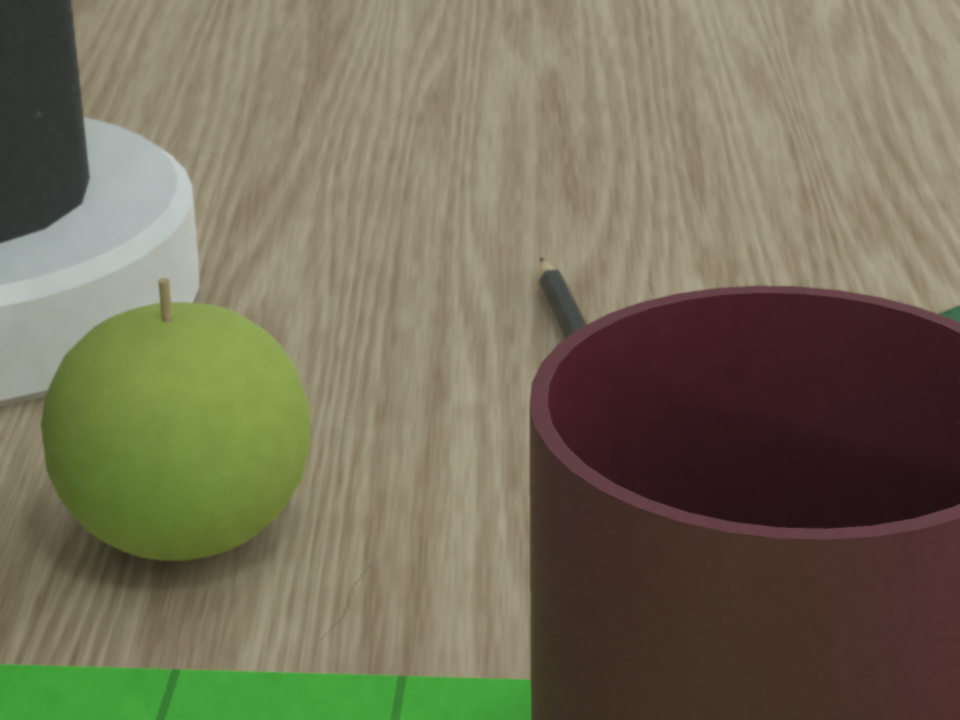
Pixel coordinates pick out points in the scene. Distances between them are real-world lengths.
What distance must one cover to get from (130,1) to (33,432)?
0.347 m

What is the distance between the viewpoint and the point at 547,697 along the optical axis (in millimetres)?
377

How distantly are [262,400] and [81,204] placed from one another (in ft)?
0.481

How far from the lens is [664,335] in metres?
0.401

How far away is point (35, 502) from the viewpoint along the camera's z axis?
0.548 meters

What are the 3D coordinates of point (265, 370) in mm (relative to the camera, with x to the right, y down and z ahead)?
(-49, 2, 504)

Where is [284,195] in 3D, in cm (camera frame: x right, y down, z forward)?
(-6.3, -5.3, 71.3)

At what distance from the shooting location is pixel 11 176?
59.4 cm

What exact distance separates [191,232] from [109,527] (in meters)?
0.150

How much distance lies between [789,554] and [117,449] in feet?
0.670

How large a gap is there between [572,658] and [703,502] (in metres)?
0.068

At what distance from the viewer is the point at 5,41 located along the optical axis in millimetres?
579

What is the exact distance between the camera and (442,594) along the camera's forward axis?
0.510 m

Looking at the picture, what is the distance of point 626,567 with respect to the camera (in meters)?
0.344

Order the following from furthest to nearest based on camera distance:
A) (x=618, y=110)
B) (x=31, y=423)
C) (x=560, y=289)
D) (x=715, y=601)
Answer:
1. (x=618, y=110)
2. (x=560, y=289)
3. (x=31, y=423)
4. (x=715, y=601)

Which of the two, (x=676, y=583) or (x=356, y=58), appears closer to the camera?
(x=676, y=583)

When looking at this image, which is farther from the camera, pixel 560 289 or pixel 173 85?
pixel 173 85

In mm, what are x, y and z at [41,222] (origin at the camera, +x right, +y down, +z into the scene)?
(-120, -37, 606)

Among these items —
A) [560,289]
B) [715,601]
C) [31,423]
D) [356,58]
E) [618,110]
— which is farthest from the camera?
[356,58]

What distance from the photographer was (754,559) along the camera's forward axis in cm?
33.2

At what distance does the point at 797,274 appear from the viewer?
656 mm

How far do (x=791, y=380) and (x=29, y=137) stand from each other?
0.864 feet
